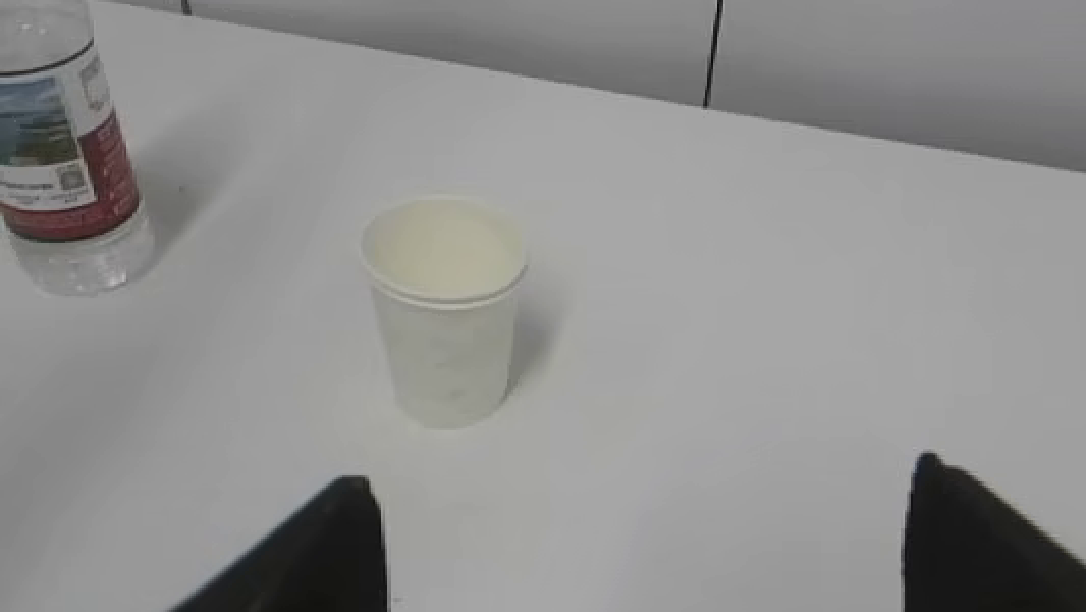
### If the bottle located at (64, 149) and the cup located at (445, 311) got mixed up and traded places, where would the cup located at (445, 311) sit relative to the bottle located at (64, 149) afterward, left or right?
left

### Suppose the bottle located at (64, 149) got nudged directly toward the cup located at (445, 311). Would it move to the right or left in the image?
right

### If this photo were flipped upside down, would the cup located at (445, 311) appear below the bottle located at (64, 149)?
no

